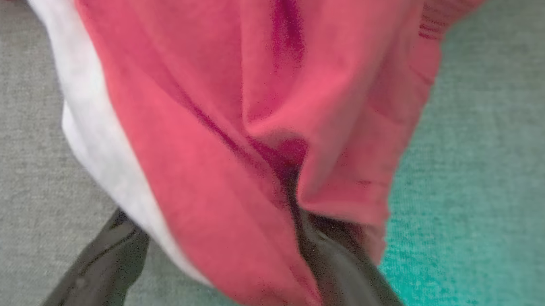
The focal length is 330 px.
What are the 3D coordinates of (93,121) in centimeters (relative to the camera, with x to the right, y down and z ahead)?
(-4.3, -0.8, 7.5)

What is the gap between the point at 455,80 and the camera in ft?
0.33

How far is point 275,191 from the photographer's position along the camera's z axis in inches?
3.44

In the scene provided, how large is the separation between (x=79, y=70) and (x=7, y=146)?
0.170 ft

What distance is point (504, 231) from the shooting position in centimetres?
9.4

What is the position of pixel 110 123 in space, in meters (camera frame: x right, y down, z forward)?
(-0.038, -0.007, 0.074)

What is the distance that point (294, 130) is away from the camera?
7.3cm

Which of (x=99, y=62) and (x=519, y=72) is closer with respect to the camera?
(x=99, y=62)

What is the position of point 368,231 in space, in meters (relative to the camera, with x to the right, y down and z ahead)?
(0.024, 0.020, 0.087)

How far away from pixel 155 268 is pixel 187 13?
0.07 m

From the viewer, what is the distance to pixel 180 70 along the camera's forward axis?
0.277ft

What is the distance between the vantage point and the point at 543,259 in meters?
0.09

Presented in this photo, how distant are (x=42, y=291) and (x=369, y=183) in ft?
0.34

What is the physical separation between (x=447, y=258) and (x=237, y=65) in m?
0.07

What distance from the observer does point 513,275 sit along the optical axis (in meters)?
0.09

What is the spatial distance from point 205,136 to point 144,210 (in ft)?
0.07

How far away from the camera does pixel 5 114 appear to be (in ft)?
0.34

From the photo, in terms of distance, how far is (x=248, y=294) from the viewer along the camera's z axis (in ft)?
0.25

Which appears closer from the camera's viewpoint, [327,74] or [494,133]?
[327,74]

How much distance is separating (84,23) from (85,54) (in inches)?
0.39
